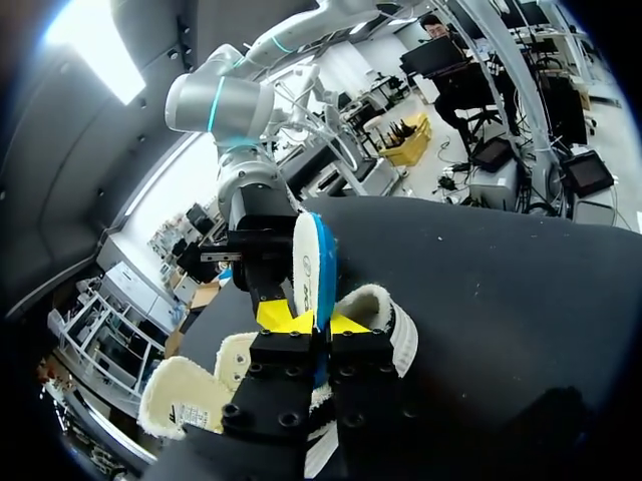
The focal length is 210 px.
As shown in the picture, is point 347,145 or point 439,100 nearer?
point 439,100

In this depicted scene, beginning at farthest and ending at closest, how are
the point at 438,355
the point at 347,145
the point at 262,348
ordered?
the point at 347,145 → the point at 438,355 → the point at 262,348

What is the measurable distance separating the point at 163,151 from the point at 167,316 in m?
3.25

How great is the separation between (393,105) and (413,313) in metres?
6.34

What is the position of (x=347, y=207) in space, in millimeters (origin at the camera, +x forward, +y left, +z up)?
(409, -48, 53)

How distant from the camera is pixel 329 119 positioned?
5.462 ft

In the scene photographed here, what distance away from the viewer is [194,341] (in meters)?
0.47

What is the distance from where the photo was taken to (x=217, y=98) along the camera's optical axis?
22.8 centimetres

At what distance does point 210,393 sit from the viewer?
0.360ft

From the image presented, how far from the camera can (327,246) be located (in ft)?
0.35

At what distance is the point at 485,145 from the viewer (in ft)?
2.69

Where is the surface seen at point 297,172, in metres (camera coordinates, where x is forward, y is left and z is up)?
(1.244, 0.155, 0.378)

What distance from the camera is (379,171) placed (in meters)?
1.74

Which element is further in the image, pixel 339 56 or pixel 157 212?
pixel 339 56

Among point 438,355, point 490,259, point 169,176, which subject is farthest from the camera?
point 169,176

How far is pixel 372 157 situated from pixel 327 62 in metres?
4.78

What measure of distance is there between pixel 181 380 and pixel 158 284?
4800 millimetres

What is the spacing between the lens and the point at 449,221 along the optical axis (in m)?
0.21

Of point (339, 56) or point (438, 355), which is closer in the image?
point (438, 355)

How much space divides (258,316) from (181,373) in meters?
0.08

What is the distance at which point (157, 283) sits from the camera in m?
3.40

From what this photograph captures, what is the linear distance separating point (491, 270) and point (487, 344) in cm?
6.6

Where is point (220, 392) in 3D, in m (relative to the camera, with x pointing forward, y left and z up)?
(0.116, 0.080, -0.122)
